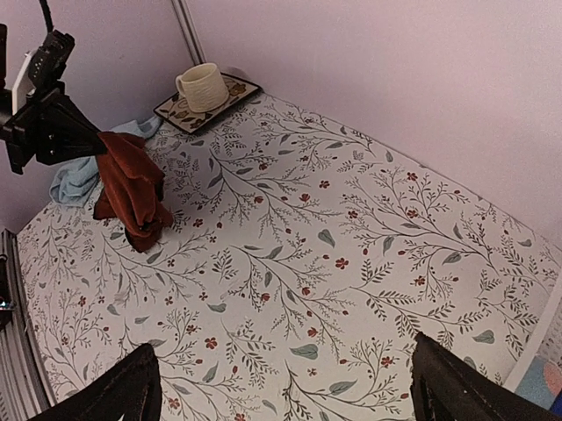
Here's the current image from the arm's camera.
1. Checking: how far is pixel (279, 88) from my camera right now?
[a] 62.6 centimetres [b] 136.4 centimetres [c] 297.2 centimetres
a
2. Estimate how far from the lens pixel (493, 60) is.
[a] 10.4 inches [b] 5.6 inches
a
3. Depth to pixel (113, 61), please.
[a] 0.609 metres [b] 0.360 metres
a
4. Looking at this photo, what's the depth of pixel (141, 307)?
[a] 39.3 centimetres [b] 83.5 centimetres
a
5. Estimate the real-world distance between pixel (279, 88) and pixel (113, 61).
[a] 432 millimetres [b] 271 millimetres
a
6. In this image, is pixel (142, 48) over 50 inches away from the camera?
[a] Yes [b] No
b
